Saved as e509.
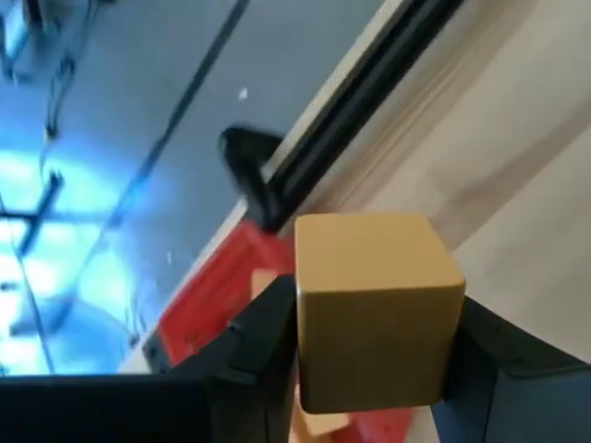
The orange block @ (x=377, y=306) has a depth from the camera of 7.1 cm.
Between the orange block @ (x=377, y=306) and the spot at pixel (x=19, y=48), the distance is 386.2 cm.
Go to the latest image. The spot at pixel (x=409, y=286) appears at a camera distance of 6.9 cm.
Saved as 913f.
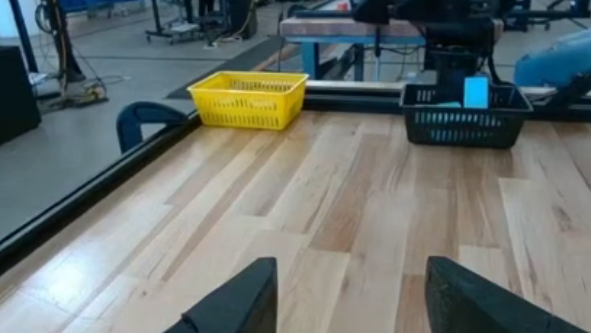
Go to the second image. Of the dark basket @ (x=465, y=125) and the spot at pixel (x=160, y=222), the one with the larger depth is the dark basket @ (x=465, y=125).
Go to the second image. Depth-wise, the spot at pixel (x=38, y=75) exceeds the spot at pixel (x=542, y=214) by 365.3 cm.
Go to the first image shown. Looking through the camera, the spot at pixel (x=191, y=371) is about 5.8 cm away.
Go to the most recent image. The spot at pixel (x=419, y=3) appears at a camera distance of 55.1 cm.
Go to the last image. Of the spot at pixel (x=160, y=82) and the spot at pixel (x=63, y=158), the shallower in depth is the spot at pixel (x=63, y=158).
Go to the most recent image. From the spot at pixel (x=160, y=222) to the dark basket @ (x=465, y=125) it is 36.8 cm.
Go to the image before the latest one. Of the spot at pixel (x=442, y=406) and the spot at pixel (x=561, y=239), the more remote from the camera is the spot at pixel (x=561, y=239).
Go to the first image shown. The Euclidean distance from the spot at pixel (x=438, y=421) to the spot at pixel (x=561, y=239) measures 13.8 cm.
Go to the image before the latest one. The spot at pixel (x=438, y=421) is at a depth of 8.3 cm.
